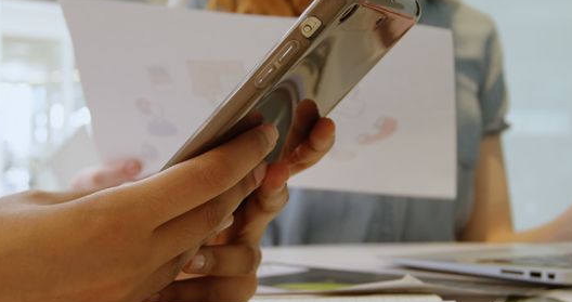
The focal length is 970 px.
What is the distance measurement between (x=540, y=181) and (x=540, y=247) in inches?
67.5

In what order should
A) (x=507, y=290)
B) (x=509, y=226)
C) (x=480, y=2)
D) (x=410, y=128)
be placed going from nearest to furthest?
(x=507, y=290), (x=410, y=128), (x=509, y=226), (x=480, y=2)

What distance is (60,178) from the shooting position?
1.40 m

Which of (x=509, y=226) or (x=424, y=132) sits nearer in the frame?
(x=424, y=132)

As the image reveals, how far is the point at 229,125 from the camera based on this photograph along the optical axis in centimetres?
49

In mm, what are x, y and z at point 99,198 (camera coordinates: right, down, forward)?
(-85, 22, 449)

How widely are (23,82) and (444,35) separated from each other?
98.2 inches

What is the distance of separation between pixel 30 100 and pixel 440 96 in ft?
7.89

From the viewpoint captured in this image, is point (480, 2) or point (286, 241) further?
point (480, 2)

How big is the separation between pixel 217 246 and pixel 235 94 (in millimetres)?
218

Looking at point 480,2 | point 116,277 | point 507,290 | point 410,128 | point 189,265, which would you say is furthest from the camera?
point 480,2

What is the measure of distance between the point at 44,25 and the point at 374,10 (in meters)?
2.91

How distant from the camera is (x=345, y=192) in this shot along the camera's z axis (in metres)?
1.64

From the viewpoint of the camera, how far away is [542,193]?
279 cm

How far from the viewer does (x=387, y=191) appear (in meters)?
1.17

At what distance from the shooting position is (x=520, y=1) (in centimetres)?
283

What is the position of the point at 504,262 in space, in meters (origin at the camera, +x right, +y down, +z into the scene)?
(0.21, 0.11, 0.93)

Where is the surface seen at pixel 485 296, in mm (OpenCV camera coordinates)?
(179, 130, 863)

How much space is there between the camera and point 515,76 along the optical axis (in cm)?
284

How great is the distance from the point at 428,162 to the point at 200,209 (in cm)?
66

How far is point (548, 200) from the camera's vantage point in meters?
2.78

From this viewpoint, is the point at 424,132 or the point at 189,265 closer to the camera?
the point at 189,265

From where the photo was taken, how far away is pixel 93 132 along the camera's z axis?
42.2 inches
